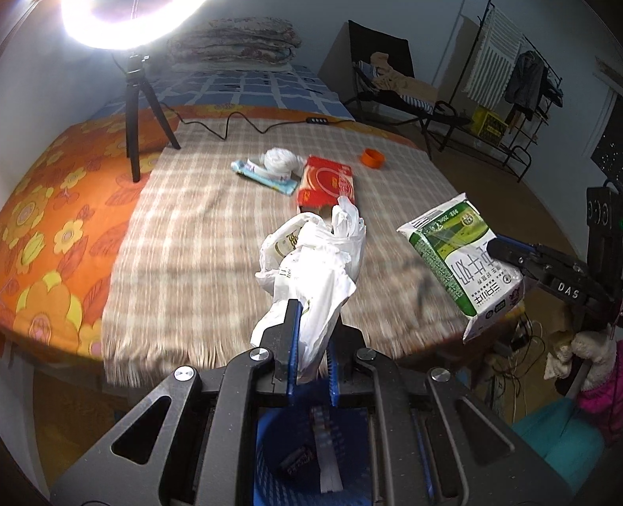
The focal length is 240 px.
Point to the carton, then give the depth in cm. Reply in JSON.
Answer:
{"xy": [460, 265], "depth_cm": 19.9}

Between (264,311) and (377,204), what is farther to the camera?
(377,204)

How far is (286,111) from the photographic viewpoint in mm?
590

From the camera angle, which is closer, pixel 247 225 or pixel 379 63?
pixel 247 225

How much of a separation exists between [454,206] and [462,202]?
1.1 cm

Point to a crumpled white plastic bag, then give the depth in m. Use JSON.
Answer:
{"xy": [314, 261], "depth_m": 0.118}

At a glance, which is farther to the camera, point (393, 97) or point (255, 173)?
point (393, 97)

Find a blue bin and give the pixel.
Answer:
(306,462)

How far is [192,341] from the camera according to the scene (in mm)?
199

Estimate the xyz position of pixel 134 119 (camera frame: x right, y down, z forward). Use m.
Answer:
(-0.270, -0.201, 0.256)

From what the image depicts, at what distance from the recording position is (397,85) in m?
1.187

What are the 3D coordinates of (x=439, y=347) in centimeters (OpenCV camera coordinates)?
(16.3, 12.2, 26.4)

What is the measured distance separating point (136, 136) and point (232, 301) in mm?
301

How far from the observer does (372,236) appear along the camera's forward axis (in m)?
0.338

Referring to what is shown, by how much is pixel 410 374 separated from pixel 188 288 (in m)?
0.226

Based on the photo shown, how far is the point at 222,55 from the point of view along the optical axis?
0.897 metres

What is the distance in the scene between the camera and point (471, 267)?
19.3cm

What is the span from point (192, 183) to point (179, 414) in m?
0.343

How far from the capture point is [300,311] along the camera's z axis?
106 millimetres

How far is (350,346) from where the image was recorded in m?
0.086
